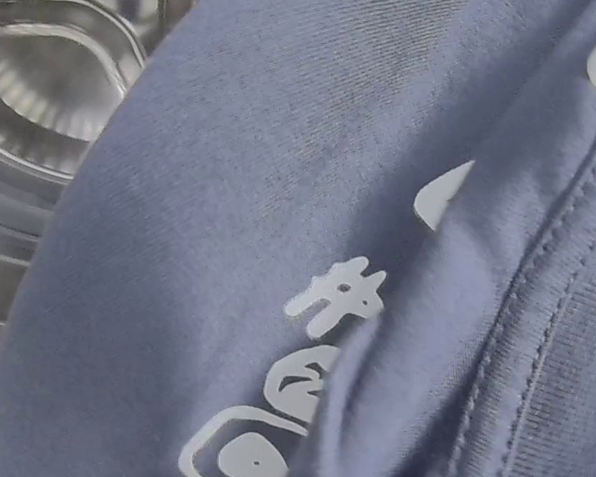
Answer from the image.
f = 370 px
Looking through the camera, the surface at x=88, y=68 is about 39.7 cm away.
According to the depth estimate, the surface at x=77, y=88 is 39.7 cm from the camera.
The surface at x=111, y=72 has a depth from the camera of 41.0 cm.
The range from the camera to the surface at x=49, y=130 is 38.0 cm.
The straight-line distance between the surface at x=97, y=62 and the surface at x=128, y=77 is 4.0 cm.
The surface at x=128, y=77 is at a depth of 42.3 cm.
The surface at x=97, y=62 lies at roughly 39.9 cm from the camera.
